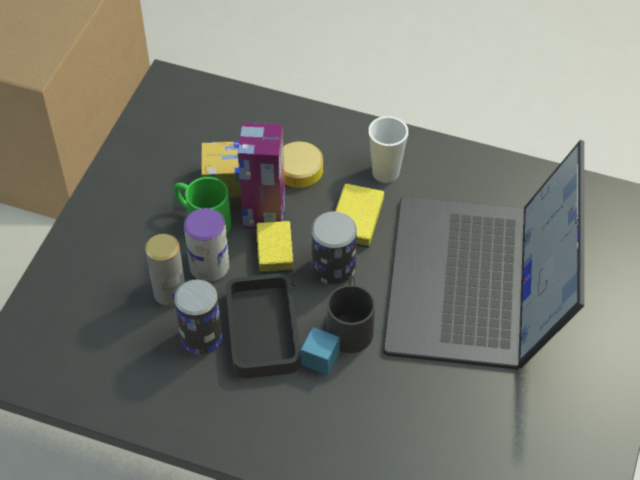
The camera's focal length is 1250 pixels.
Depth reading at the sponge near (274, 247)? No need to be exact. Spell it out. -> Two hundred ten centimetres
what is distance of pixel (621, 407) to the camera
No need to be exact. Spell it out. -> One hundred ninety-five centimetres
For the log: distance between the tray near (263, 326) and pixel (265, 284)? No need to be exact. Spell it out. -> Eight centimetres
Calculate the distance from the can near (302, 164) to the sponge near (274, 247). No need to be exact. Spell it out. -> Eighteen centimetres
